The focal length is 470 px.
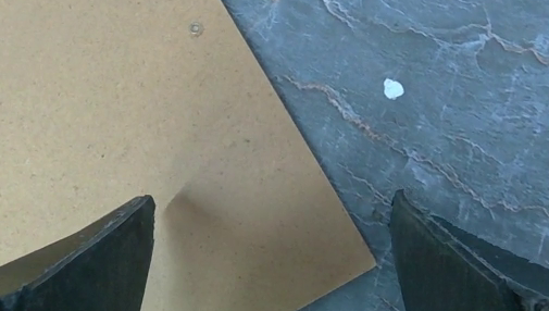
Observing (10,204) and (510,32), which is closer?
(510,32)

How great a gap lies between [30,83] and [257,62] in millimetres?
87

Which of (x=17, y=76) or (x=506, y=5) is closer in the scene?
(x=506, y=5)

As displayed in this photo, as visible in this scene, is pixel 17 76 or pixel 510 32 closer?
pixel 510 32

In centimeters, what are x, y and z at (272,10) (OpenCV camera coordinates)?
(-0.1, -5.2, 16.7)

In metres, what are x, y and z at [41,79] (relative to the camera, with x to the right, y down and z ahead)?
(-0.088, -0.028, 0.176)

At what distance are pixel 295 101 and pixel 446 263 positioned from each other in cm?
8.1

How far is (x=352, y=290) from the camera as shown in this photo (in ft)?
0.504

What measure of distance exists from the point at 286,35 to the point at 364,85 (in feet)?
0.108

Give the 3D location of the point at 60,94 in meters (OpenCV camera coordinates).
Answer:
(-0.080, -0.023, 0.175)

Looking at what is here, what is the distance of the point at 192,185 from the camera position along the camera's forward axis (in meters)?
0.163

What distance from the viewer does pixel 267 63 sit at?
0.166 m

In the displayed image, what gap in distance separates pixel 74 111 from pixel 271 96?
2.90 inches

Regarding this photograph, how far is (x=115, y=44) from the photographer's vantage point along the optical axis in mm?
173

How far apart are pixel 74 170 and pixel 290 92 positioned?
0.083 metres

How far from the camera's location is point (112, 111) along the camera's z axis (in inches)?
6.72

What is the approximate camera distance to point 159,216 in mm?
164

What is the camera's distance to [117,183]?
0.550ft

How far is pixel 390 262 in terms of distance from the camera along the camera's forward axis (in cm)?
15.3

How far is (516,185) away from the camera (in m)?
0.149

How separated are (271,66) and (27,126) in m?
0.094
